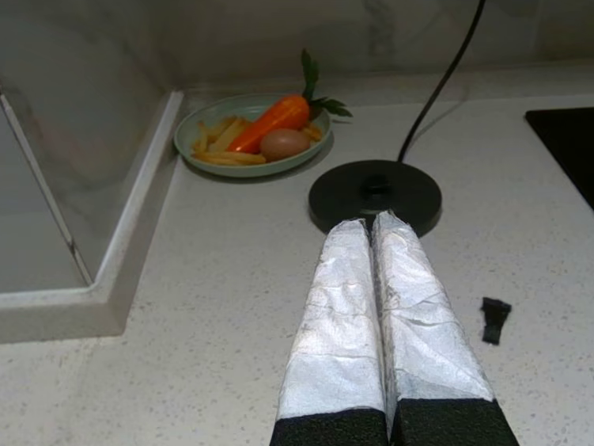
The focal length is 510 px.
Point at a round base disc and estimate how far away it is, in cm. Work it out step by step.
Position in the image: (365, 187)
Endpoints: (309, 194), (441, 199)
Size in the image = √((441 − 309)² + (199 − 194)²) = 132 px
True size ≈ 14.2 cm
Distance = focal length × true size ÷ size in the image = 510 × 14.2 ÷ 132 = 54.9 cm
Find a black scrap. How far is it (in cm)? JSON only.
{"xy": [496, 308], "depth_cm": 44.5}
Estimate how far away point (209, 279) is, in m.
0.49
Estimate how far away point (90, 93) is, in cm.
44.4
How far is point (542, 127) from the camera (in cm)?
65.8
